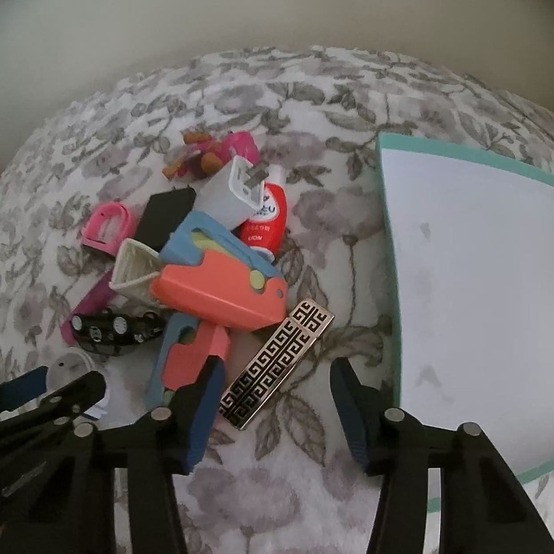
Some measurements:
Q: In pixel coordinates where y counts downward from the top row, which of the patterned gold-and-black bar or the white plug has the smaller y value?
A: the white plug
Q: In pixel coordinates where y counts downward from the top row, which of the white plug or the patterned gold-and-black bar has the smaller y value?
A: the white plug
